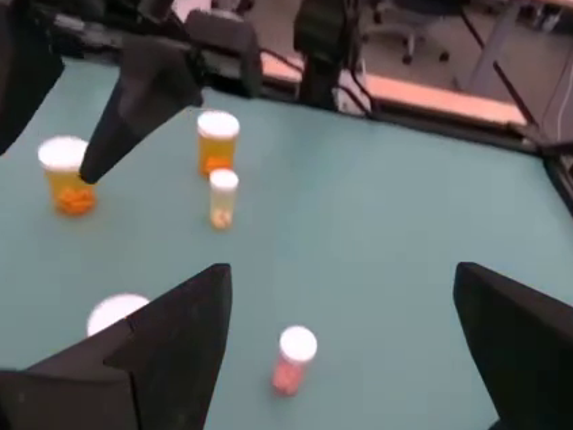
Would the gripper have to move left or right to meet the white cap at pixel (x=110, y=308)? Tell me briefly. Left, no doubt.
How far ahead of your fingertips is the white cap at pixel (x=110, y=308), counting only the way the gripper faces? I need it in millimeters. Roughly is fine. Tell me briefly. 153 millimetres forward.
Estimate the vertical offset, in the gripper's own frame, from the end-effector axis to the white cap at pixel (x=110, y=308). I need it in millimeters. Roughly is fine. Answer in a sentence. I'd say 113 millimetres down.
